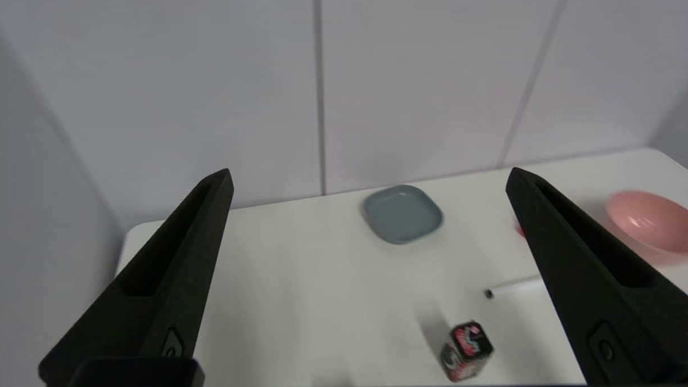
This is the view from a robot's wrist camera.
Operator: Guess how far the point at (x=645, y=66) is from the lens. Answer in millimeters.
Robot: Somewhere near 709 millimetres.
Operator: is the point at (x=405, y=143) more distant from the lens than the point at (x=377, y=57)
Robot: Yes.
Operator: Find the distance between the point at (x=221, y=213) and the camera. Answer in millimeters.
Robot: It's about 109 millimetres away.
